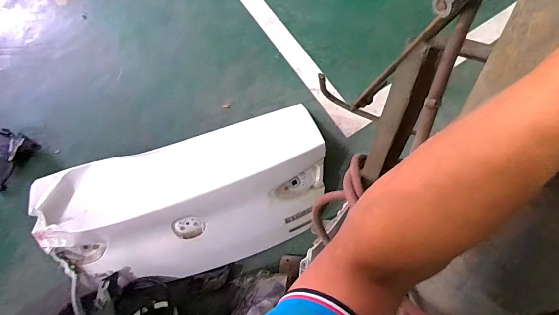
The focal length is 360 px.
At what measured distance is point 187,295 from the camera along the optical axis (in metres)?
1.38

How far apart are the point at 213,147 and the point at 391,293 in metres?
1.32

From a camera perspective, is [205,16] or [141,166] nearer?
[141,166]

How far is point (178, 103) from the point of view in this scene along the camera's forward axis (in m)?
1.76

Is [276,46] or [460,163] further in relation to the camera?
[276,46]

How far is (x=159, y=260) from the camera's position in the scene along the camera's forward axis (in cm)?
136.6

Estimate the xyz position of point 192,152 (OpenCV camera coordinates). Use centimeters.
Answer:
(-37.1, -2.2, 152.0)

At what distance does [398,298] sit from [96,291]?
4.586ft

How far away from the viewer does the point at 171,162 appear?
4.861ft

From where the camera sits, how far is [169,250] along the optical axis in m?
1.35

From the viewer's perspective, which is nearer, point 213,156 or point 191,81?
point 213,156

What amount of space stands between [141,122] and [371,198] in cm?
163.3

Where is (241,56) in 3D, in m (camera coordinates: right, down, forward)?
(-0.191, -0.509, 1.802)

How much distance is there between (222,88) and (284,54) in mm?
352

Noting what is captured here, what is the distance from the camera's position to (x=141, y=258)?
135.2cm

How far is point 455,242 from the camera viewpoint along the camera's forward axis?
0.813 ft

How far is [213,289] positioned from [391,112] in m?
1.13

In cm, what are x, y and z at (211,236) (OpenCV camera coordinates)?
(-26.3, 30.7, 138.2)

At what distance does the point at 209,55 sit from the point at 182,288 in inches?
42.93

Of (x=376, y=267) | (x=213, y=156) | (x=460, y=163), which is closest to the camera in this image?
(x=460, y=163)

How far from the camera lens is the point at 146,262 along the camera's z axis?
1362 millimetres

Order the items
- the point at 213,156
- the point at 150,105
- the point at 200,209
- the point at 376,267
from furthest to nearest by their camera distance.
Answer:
the point at 150,105 > the point at 213,156 > the point at 200,209 > the point at 376,267

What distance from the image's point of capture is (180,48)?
5.922ft
